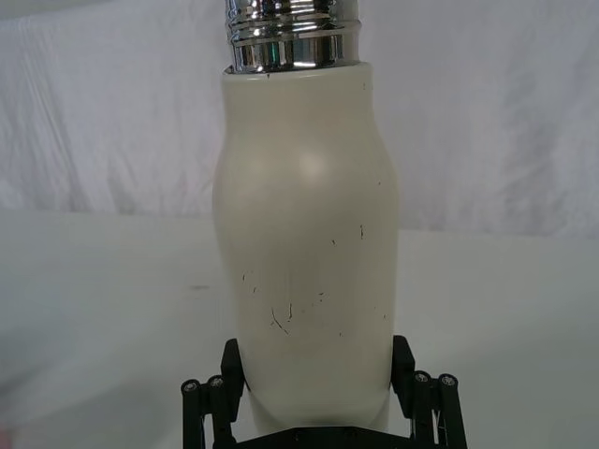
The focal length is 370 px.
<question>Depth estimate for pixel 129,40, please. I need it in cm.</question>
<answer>53.6</answer>
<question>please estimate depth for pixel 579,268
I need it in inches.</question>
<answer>14.0</answer>
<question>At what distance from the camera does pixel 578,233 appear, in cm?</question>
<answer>46.3</answer>
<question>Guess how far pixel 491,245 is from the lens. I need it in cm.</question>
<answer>41.5</answer>
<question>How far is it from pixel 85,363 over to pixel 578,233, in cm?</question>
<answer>56.2</answer>
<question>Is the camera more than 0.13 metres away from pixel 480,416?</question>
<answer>Yes</answer>
